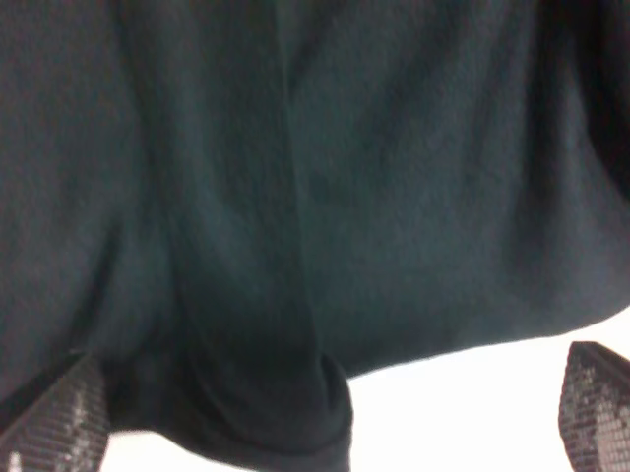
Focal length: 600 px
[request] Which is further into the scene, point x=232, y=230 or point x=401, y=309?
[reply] point x=401, y=309
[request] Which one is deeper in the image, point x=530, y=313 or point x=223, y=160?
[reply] point x=530, y=313
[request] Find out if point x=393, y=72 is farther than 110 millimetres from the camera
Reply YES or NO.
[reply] YES.
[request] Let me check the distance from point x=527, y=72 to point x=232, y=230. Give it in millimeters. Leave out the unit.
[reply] 87
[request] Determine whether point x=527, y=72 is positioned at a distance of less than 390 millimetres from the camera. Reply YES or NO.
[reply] YES.
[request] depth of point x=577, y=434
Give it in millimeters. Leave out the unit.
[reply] 125
